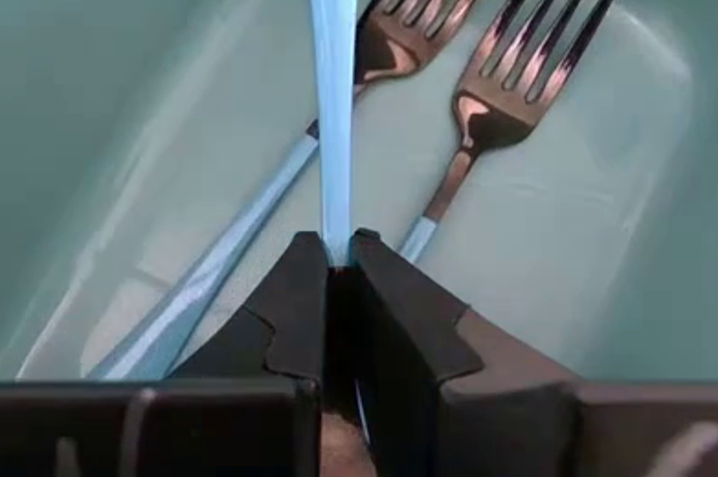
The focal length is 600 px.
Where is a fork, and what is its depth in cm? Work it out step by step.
Pixel: (504, 92)
Edge pixels: (465, 69), (543, 118)
Size in pixels = sqrt((543 - 465)^2 + (118 - 69)^2) = 92 px
Physical size: about 2.2 cm
Distance = focal length * physical size / size in pixels = 600 * 2.2 / 92 = 14.3 cm
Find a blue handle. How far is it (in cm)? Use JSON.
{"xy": [140, 360], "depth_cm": 13.8}
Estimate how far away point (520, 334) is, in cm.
13.3
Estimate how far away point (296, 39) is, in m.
0.156
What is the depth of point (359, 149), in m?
0.148
